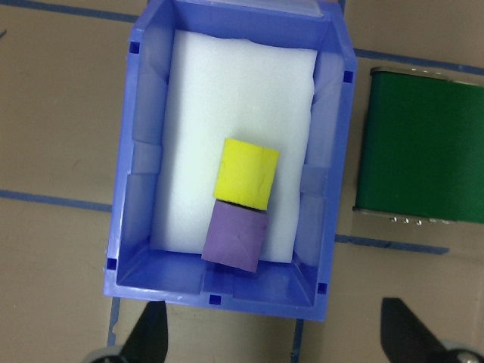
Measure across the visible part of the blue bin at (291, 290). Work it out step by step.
Physical size ≈ 20.0 cm
Edge pixels: (120, 139), (343, 164)
Size in the image = √((343 − 120)² + (164 − 139)²) = 224 px
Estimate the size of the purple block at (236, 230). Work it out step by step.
Physical size ≈ 6.2 cm
Edge pixels: (228, 265), (243, 207)
Size in the image = √((243 − 228)² + (265 − 207)²) = 60 px
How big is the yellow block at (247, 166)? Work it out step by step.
Physical size ≈ 6.3 cm
Edge pixels: (239, 203), (253, 144)
Size in the image = √((253 − 239)² + (203 − 144)²) = 61 px
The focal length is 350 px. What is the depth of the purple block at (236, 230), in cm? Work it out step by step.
Distance from the camera = focal length × physical size / size in the image = 350 × 6.2 / 60 = 36.2 cm
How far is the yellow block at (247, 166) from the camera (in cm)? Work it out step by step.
Distance from the camera = focal length × physical size / size in the image = 350 × 6.3 / 61 = 36.1 cm
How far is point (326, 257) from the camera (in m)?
0.317
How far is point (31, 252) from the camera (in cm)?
44.8
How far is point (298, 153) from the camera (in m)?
0.421
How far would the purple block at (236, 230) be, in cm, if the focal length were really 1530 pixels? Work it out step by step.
Distance from the camera = focal length × physical size / size in the image = 1530 × 6.2 / 60 = 158.1 cm
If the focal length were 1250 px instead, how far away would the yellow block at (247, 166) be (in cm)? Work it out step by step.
Distance from the camera = focal length × physical size / size in the image = 1250 × 6.3 / 61 = 129.1 cm
